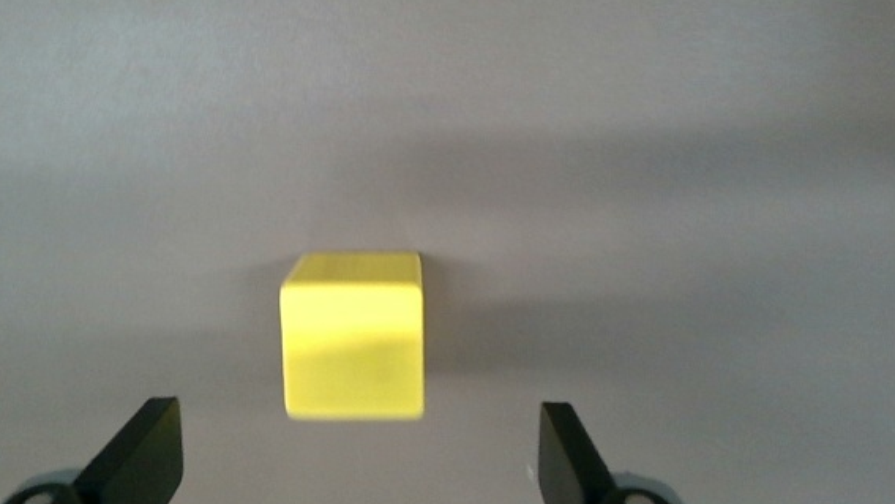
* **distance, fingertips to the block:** 5.1 cm
